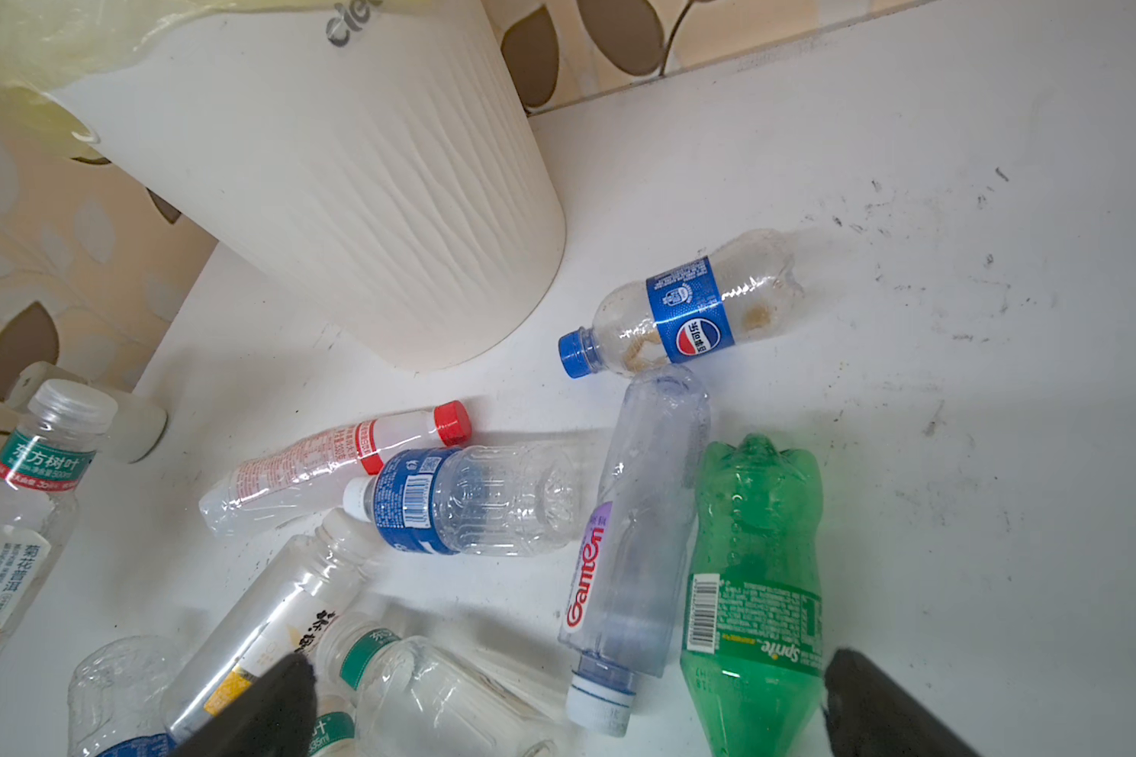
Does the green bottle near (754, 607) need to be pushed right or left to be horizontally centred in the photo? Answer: Left.
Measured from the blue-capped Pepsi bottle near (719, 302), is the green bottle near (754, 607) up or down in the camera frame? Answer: Down.
